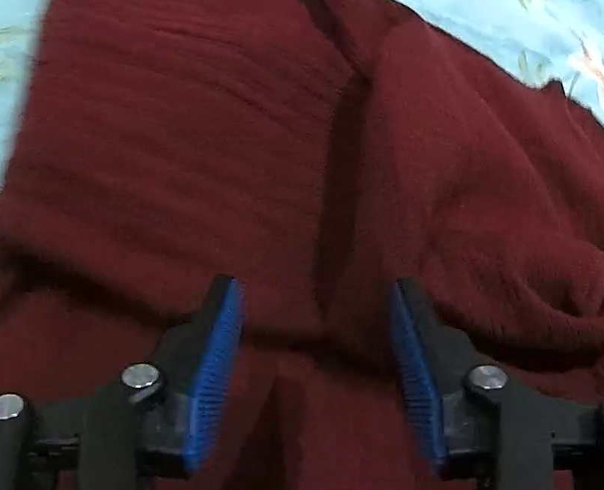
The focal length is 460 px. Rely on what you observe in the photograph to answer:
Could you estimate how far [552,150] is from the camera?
235mm

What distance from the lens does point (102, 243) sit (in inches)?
5.64

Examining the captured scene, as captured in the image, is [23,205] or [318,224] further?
[318,224]

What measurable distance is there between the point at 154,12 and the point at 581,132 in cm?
30.4

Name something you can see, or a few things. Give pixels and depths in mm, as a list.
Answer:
- dark red knit garment (249, 145): 183 mm

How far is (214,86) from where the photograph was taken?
0.186 metres

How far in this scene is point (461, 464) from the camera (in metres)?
0.069

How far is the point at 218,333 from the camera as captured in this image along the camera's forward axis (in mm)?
100

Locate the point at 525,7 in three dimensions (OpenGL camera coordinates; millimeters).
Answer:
(229, 234, -390)

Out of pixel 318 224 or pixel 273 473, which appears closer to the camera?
pixel 273 473

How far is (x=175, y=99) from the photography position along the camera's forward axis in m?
0.176

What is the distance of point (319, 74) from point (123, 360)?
5.92 inches

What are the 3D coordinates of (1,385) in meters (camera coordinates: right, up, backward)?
(-0.087, -0.045, -0.113)

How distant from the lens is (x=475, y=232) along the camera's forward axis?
7.18 inches

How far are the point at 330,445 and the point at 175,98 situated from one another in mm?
142

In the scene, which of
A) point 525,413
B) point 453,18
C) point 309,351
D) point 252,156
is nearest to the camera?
point 525,413

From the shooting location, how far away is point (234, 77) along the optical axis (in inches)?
7.54
